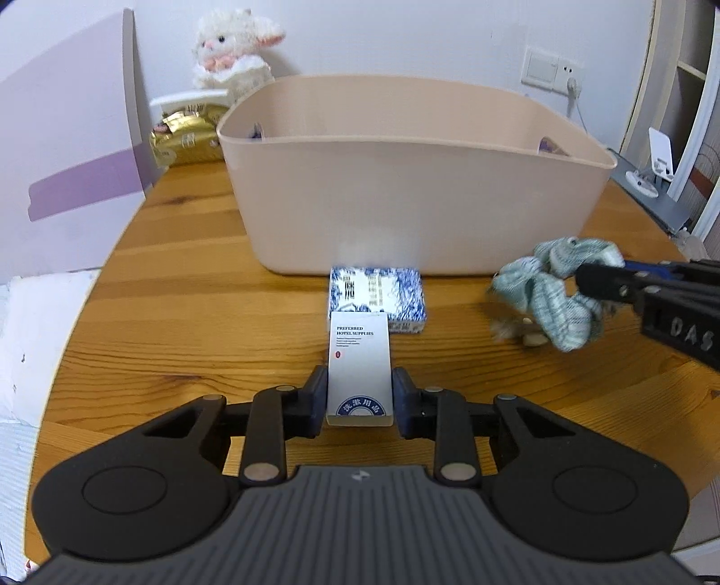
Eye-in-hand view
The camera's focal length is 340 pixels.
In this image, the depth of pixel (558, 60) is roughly 51.4 centimeters.
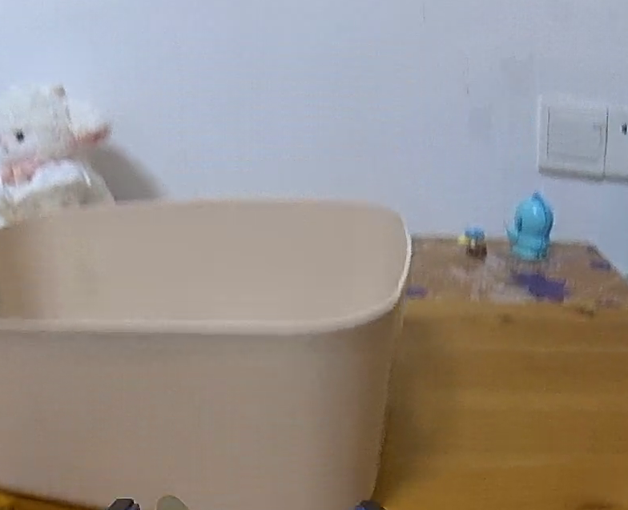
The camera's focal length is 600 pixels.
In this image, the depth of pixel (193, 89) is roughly 68.7 centimeters.
